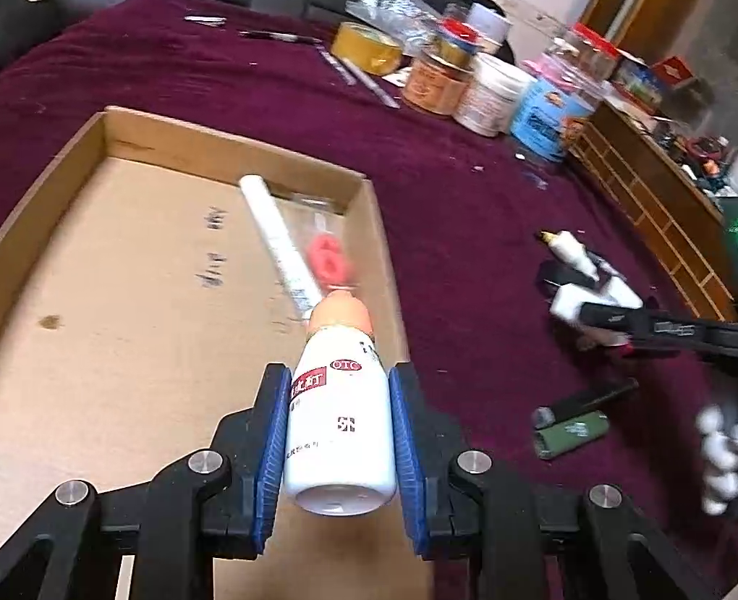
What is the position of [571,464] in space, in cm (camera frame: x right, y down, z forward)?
(14.1, 11.5, 27.0)

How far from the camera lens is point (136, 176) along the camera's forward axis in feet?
0.88

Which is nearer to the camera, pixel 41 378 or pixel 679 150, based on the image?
pixel 41 378

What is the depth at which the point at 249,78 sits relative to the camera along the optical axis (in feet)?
1.44

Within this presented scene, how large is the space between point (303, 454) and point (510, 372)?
0.24 meters

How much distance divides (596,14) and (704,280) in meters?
1.18

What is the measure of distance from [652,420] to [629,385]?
0.05 metres

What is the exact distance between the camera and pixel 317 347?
0.12m

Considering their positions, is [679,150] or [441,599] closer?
[441,599]

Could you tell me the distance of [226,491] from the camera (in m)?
0.07

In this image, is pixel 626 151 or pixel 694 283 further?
pixel 626 151

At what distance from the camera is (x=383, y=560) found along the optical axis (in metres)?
0.17

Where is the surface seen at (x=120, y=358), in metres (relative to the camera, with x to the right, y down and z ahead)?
(-0.118, 0.030, 0.188)

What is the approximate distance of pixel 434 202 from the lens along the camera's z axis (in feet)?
1.37

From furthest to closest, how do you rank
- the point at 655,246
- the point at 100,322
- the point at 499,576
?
the point at 655,246
the point at 100,322
the point at 499,576

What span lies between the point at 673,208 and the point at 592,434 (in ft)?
3.54

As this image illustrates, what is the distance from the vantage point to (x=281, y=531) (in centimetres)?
17.2

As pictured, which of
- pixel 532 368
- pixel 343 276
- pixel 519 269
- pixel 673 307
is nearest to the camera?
pixel 343 276

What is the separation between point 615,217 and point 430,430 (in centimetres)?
64.9

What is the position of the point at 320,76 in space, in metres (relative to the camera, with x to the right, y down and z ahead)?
(-0.060, -0.287, 0.518)

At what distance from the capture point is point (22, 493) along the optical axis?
0.418 ft

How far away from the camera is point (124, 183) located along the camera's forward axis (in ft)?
0.86

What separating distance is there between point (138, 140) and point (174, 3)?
0.45m
